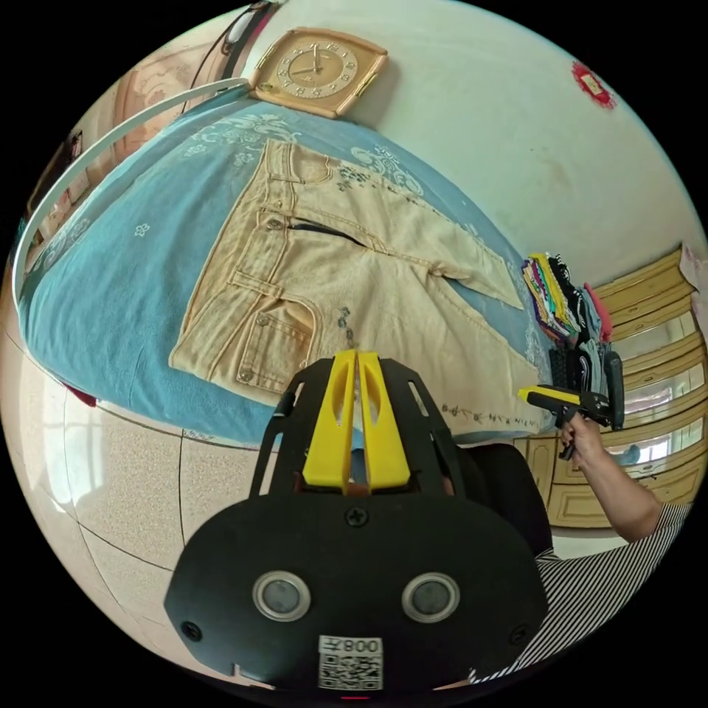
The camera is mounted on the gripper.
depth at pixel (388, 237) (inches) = 14.3
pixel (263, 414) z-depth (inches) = 8.5
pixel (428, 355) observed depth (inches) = 13.5
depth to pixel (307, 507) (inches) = 1.9
